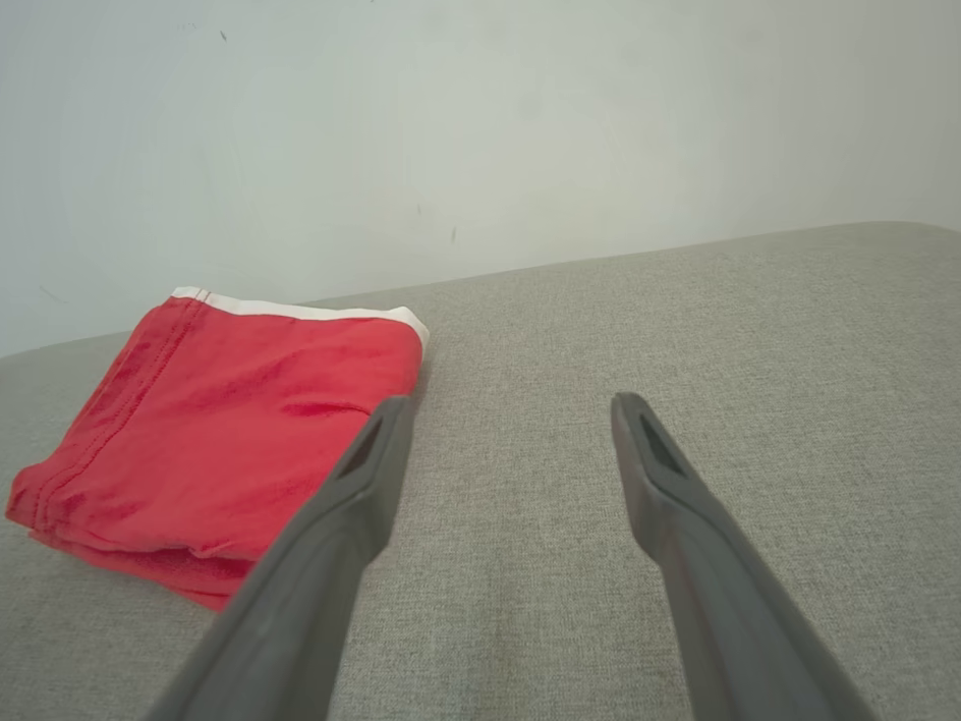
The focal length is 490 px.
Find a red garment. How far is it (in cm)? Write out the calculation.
Pixel: (240, 391)
Opposite edges: (94, 564), (315, 310)
Size in pixels = √((315 − 94)² + (564 − 310)²) = 337 px
Actual size ≈ 16.3 cm
Depth = focal length × actual size / size in pixels = 490 × 16.3 / 337 = 23.7 cm
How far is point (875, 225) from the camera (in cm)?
42.8
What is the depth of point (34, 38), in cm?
48.8
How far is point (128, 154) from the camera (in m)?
0.55
